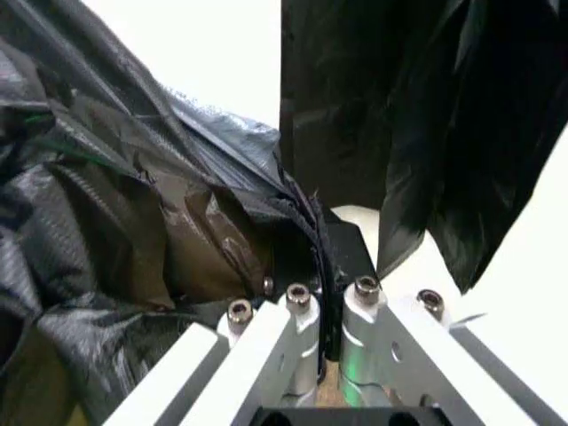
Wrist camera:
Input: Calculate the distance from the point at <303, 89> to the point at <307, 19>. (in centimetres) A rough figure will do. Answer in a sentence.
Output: They're about 6 cm apart.
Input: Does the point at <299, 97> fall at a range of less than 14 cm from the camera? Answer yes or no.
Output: no
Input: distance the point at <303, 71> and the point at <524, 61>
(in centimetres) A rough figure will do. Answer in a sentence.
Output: It comes to 19 cm.
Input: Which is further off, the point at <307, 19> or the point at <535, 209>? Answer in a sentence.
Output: The point at <535, 209> lies farther out.
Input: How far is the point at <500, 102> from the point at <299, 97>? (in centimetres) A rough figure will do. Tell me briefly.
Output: Just about 19 cm.
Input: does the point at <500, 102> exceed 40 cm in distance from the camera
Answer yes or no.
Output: no
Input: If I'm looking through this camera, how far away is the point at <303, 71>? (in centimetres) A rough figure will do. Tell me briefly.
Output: Roughly 31 cm.
